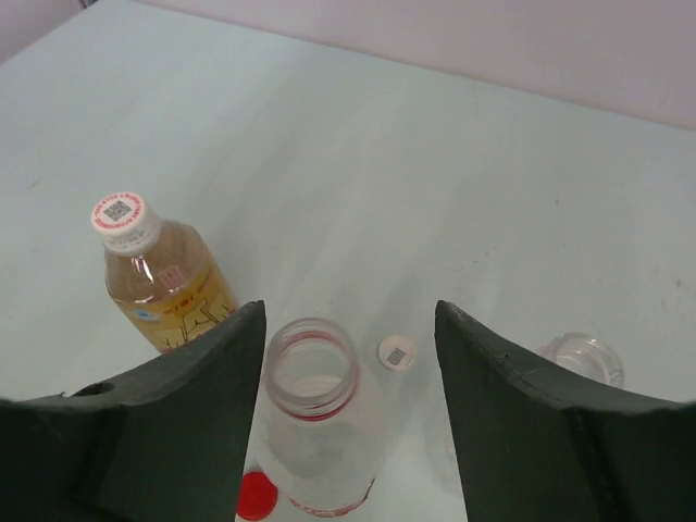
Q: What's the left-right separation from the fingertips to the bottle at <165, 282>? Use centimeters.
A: Around 10.7 centimetres to the left.
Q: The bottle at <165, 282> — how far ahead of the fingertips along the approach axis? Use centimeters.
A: About 6.5 centimetres, forward only.
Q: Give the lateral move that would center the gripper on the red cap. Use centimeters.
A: Estimate: 6.7 centimetres to the left.
